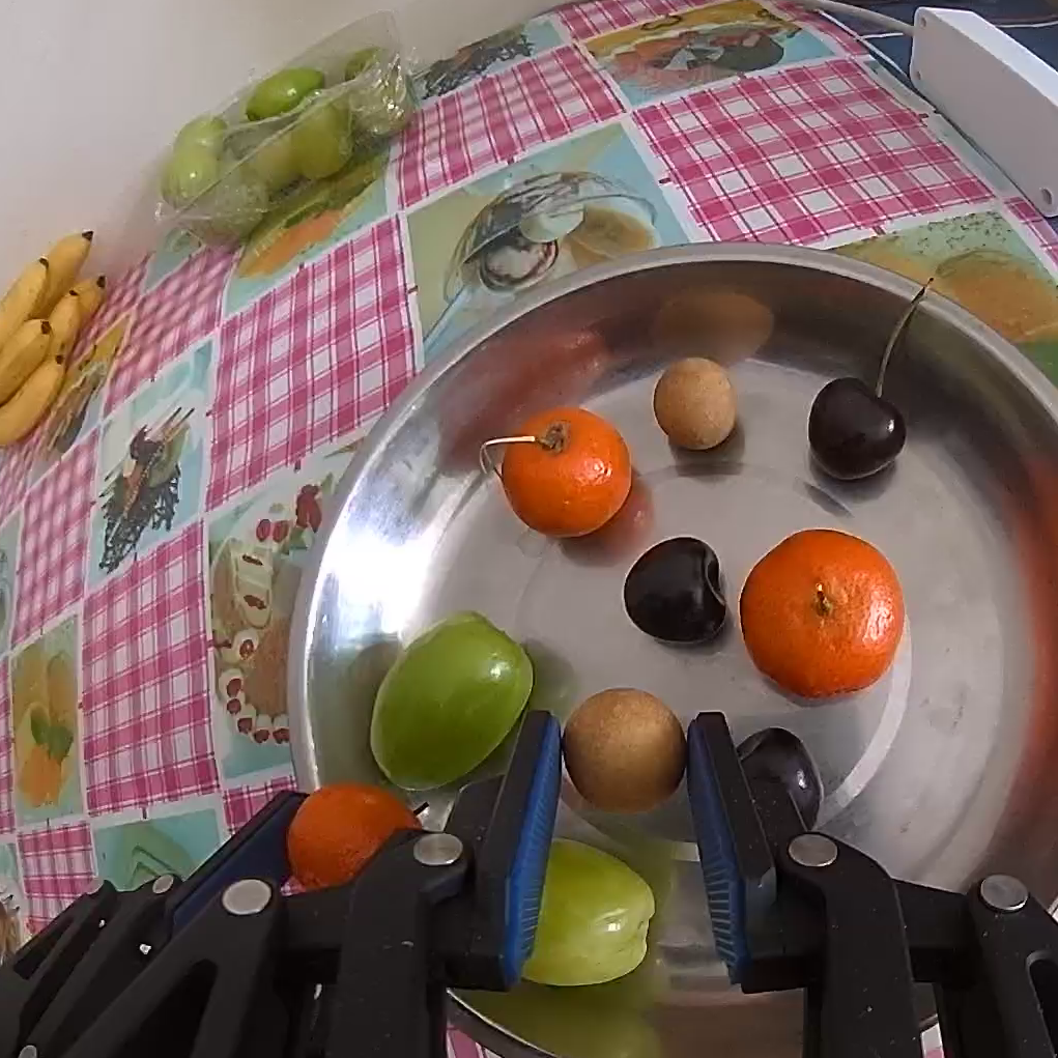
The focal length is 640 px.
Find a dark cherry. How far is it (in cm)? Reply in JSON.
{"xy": [675, 591], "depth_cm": 16.0}
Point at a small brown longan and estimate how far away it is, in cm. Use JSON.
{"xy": [626, 749], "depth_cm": 11.7}
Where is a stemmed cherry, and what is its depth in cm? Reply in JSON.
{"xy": [856, 430], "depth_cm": 16.1}
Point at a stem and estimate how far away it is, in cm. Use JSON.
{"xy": [511, 440], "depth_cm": 16.8}
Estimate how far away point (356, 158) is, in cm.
30.8
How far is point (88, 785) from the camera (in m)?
0.229
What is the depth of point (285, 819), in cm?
13.6
